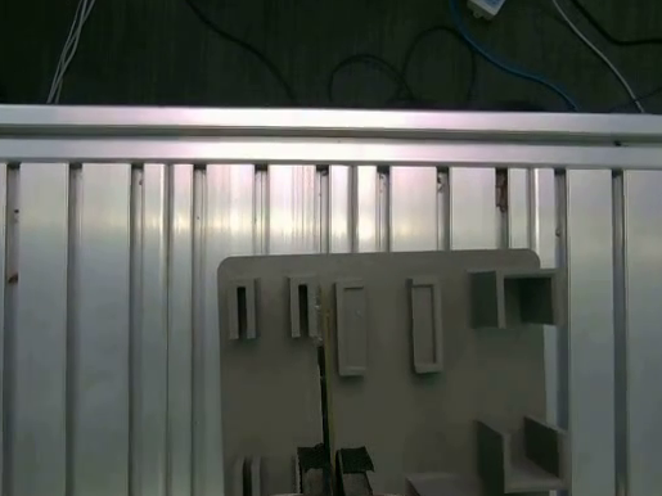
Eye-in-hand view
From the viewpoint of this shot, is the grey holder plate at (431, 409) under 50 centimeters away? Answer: Yes
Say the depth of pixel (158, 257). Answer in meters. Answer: 0.321 meters
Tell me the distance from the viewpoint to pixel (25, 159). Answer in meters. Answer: 0.318 meters
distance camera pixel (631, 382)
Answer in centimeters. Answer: 34.3 centimeters
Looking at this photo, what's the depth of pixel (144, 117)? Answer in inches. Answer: 12.8 inches
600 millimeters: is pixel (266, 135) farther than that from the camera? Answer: No
